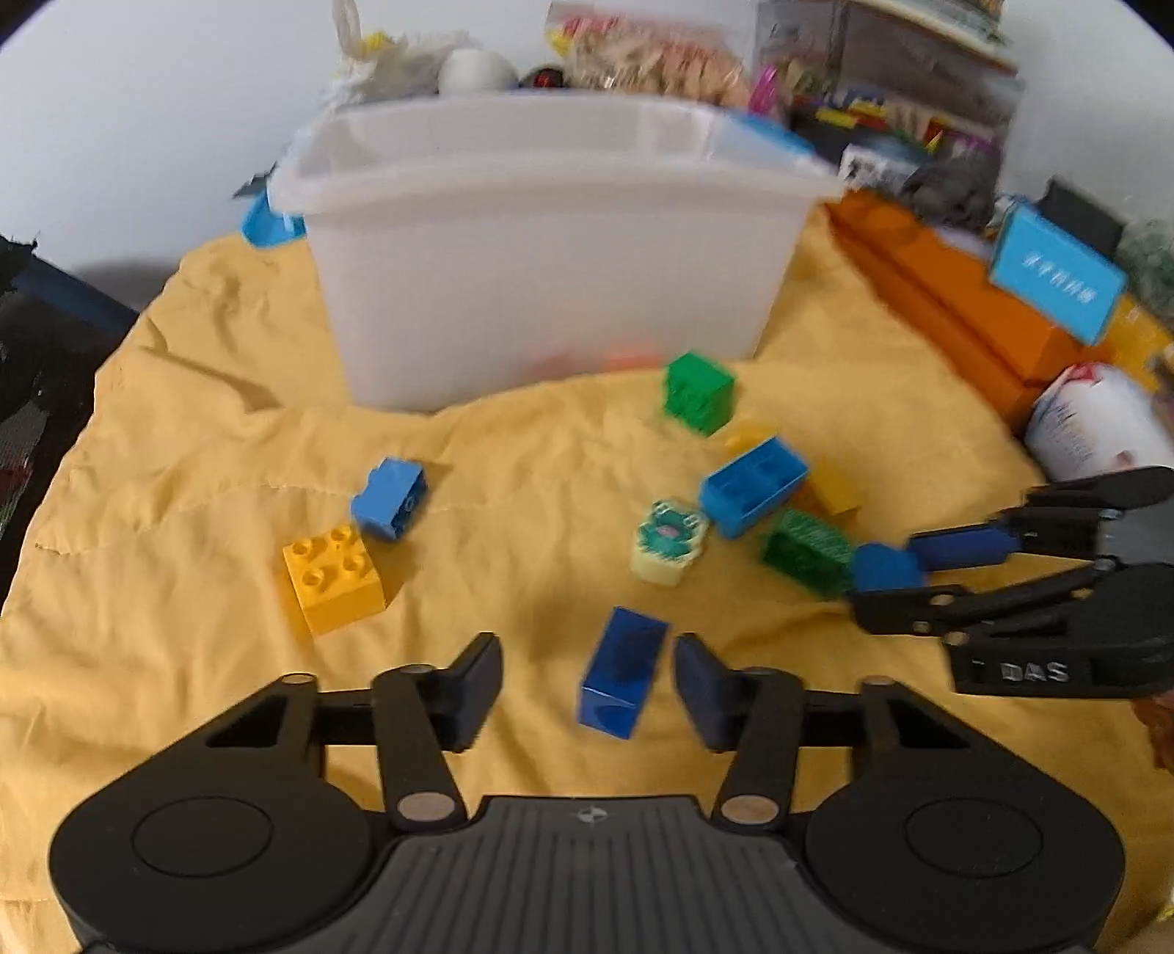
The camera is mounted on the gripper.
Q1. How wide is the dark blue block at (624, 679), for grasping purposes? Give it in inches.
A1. 0.7in

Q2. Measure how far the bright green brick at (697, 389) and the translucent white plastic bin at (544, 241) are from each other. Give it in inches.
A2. 3.8in

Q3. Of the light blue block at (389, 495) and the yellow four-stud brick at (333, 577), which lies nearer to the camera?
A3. the yellow four-stud brick

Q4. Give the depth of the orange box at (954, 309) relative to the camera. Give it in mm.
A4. 324mm

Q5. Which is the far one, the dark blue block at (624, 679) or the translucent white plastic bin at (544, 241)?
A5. the translucent white plastic bin

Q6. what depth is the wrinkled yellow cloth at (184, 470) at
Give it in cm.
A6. 21.3cm

